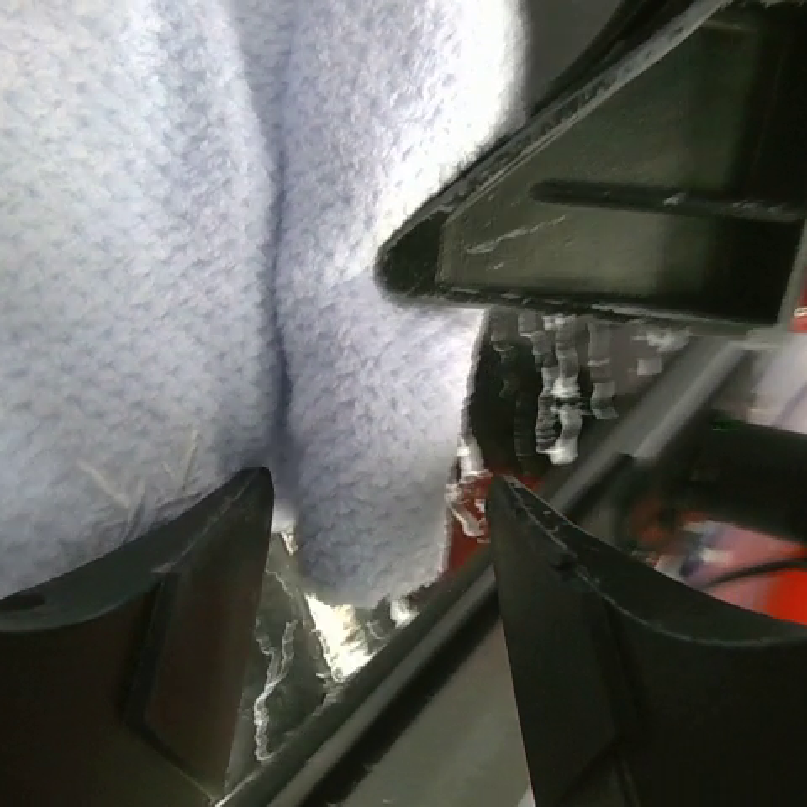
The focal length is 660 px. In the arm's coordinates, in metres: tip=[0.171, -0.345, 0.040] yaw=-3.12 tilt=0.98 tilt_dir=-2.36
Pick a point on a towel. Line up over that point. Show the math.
Towel: at (123, 209)
Going straight down, the gripper lands at: (377, 494)
Gap right in the image ≈ -0.048 m
Gap up in the image ≈ 0.060 m
Image right, in the arm's axes = (cos(yaw), sin(yaw)) = (cos(-3.12), sin(-3.12)) = (-1.000, -0.022)
Image up, in the arm's axes = (-sin(yaw), cos(yaw)) = (0.022, -1.000)
Move = gap right × image right + gap up × image up = -0.048 × (-1.000, -0.022) + 0.060 × (0.022, -1.000) = (0.049, -0.059) m
New position = tip + move = (0.171, -0.345) + (0.049, -0.059) = (0.220, -0.404) m
Length of the move = √(0.049² + (-0.059)²) = 0.077 m
Lined up before moving (within 0.02 m)? 0.077 ≥ 0.02, so no
